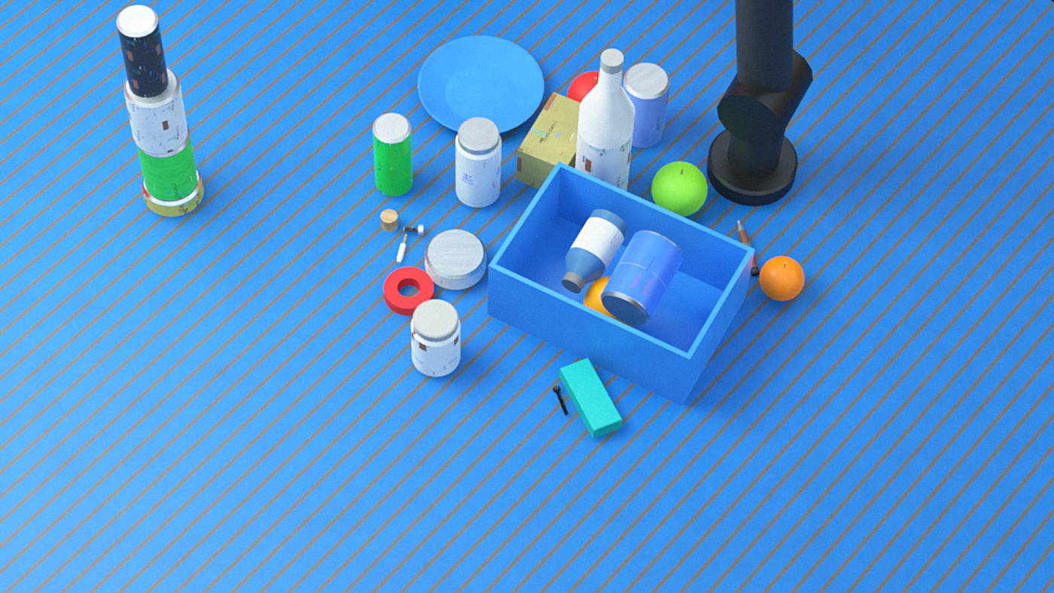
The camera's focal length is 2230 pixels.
**Looking at this photo, what's the depth of the bottle at pixel column 593, row 249, in feet?**
9.9

**Where along the depth axis is the plug at pixel column 401, row 250, counting from the camera, in feet?**
10.3

**Compute the depth of the can at pixel column 158, row 118 in camera coordinates. [feet]**
9.7

**How far into the scene is pixel column 711, row 152, counting from the camera, in feet?**
10.5

**Give the depth of pixel column 557, row 178 relative to the camera. [feet]**
10.1

